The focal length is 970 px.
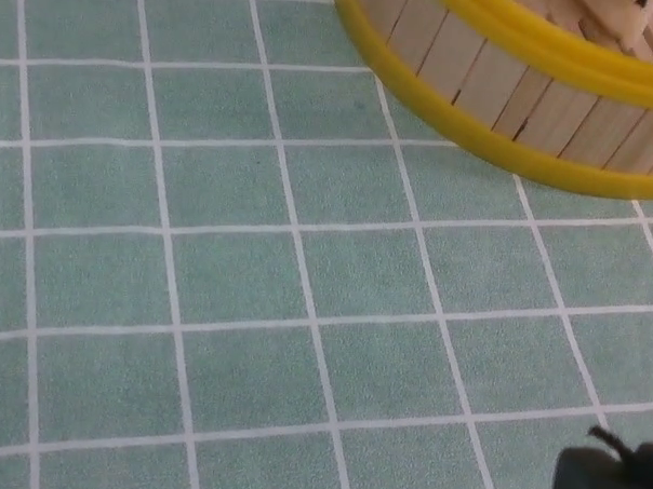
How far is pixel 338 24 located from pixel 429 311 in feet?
0.486

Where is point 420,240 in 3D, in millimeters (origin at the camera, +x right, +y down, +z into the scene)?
(36, -2, 384)

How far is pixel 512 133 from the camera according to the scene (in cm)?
40.0

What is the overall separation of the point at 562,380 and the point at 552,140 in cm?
9.6

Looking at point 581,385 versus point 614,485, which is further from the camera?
point 581,385

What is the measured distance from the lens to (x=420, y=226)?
0.388 meters

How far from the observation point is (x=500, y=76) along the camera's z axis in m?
0.383

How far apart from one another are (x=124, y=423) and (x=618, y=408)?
17.9 centimetres

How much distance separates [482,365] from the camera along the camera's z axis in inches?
14.11

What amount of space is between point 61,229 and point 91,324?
1.59 inches

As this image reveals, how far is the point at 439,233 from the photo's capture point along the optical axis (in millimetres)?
388

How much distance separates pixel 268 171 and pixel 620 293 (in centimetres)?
14.6

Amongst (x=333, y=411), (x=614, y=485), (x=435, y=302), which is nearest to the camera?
(x=614, y=485)

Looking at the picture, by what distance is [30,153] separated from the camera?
0.360m

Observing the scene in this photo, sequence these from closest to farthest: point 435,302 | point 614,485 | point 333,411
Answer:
point 614,485, point 333,411, point 435,302

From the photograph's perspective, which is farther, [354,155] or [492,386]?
[354,155]

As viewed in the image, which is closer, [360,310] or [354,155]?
[360,310]

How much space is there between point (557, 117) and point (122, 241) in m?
0.172

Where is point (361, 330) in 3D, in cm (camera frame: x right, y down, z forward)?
(1.3, 3.1, 35.3)

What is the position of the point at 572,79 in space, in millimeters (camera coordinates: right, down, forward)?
(89, -60, 369)

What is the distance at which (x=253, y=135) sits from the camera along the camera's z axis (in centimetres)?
39.2

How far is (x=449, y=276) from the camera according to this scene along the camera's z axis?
377mm

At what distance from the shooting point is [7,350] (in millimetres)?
313
